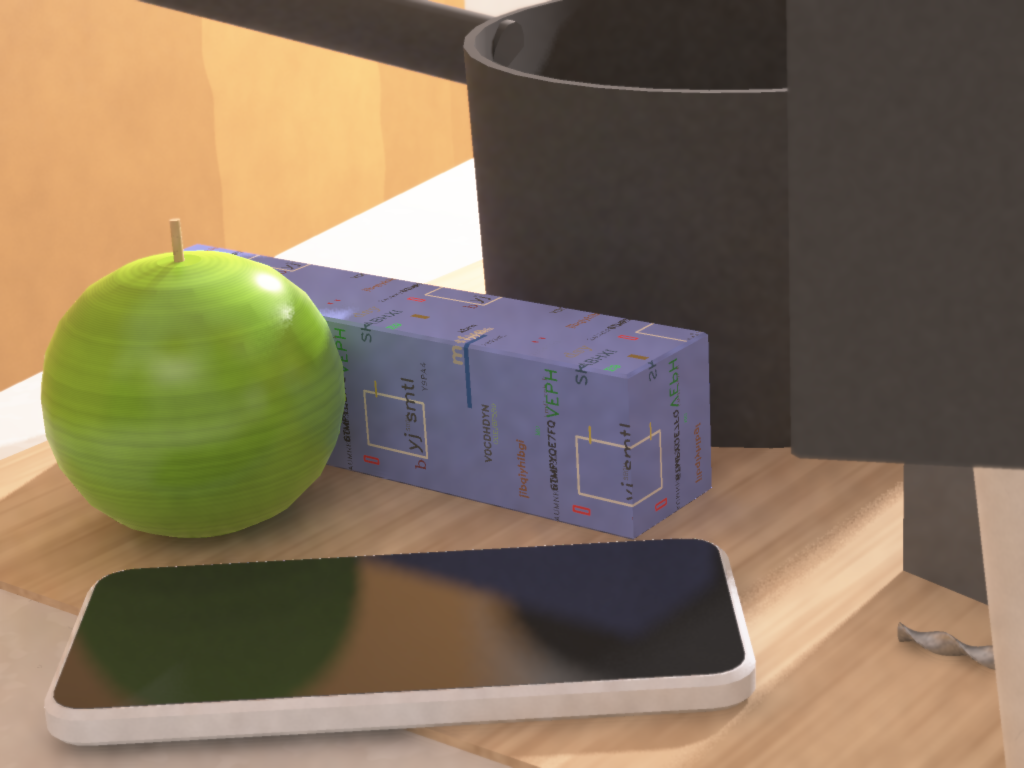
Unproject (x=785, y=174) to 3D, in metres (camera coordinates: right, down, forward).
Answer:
(0.068, -0.052, 0.528)

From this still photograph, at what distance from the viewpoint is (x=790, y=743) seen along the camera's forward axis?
41.3 cm

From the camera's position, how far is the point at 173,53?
1.005m

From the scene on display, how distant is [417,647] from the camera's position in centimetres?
44.2

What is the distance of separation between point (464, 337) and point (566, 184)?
5.7 centimetres

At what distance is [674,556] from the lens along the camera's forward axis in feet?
1.564

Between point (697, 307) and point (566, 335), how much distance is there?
0.043 meters

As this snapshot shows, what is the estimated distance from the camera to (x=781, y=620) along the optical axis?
0.462m

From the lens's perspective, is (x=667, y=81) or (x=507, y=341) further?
(x=667, y=81)

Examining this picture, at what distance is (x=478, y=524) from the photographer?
52.0 cm

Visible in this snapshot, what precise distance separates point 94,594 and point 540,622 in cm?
10.2

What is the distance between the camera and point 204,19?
3.359ft

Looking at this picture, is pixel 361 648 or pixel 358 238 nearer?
pixel 361 648

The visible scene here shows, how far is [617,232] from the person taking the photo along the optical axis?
0.548 meters

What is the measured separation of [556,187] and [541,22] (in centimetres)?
11.3

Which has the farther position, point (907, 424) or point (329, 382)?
point (329, 382)

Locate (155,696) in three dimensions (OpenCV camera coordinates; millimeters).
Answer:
(-72, 63, 428)
